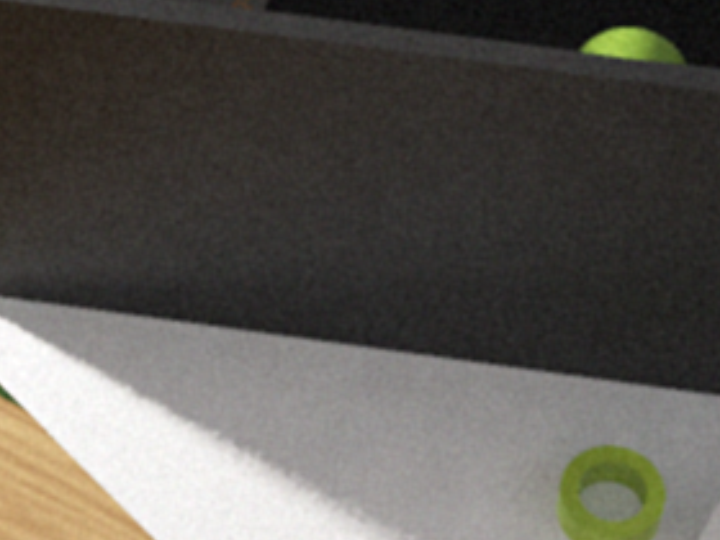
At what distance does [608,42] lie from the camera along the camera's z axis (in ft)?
3.228

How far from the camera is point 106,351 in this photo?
1014 mm

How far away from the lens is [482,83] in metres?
0.843

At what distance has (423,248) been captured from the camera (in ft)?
3.086

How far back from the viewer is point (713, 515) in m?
0.932

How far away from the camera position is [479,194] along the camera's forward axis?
902 mm
